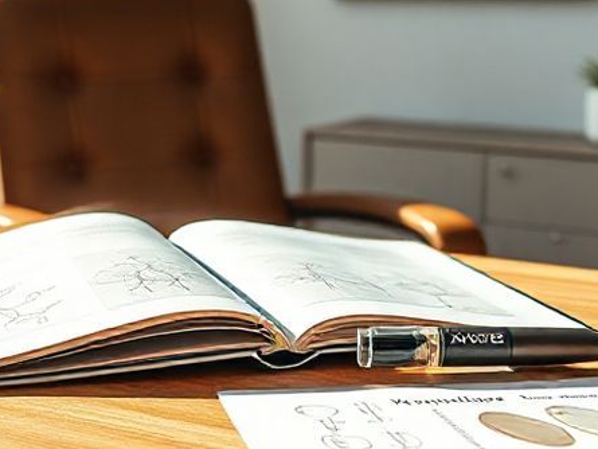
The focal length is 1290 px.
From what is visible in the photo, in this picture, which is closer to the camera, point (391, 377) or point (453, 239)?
point (391, 377)

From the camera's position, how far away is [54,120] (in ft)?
6.65

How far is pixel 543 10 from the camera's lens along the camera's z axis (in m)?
3.13

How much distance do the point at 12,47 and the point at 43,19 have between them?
0.26 feet

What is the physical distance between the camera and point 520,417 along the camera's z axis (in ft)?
2.75

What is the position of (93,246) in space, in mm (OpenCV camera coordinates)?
(-175, 19, 1088)

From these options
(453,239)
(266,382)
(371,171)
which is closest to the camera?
(266,382)

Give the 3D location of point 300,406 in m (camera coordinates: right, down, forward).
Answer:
(0.00, 0.12, 0.85)

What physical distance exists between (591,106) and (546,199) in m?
0.24

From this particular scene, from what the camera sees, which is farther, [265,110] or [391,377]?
[265,110]

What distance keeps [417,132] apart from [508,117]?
0.32 meters

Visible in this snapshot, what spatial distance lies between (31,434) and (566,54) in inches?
99.3

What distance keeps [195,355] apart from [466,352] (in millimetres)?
192

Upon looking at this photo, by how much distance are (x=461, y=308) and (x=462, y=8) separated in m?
2.29

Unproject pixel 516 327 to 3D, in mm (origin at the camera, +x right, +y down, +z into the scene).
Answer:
(157, 74, 957)

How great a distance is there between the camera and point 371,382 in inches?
36.0

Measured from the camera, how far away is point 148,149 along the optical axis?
2104 mm

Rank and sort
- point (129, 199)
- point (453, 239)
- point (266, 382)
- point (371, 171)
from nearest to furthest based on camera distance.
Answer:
1. point (266, 382)
2. point (453, 239)
3. point (129, 199)
4. point (371, 171)

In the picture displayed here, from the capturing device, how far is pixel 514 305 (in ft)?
3.51

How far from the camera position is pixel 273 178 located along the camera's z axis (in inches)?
86.6

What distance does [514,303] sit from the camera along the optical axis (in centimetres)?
108

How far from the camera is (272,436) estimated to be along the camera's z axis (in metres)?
0.79

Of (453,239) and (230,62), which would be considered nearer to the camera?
(453,239)
